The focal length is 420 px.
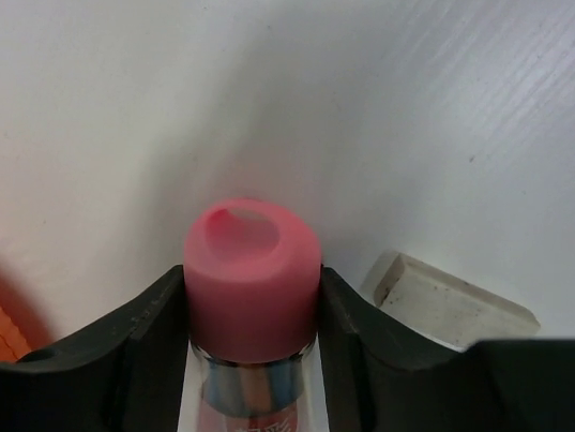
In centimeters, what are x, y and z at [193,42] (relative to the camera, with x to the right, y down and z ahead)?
(-2.9, -5.3, 12.7)

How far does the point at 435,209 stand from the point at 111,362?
111 millimetres

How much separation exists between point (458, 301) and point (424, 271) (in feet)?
0.053

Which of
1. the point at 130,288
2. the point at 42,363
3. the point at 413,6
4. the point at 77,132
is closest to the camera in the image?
the point at 42,363

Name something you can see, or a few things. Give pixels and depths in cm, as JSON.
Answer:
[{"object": "white stick", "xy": [452, 303], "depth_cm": 14.9}, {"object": "pink capsule", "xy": [252, 250], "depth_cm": 12.3}]

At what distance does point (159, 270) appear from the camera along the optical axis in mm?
161

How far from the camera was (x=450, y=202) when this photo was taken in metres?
0.141

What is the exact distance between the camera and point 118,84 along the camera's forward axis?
0.133 metres

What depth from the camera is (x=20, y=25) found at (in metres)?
0.128

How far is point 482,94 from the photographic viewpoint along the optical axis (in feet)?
0.418

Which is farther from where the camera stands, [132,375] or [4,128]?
[4,128]

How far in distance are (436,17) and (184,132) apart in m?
0.083

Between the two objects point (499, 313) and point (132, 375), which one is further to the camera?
point (499, 313)

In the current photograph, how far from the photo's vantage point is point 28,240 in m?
0.160

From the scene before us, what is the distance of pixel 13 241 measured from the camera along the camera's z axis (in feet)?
0.527

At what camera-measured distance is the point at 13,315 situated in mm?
176

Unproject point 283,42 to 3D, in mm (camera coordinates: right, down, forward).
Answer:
(-1, -52, 125)
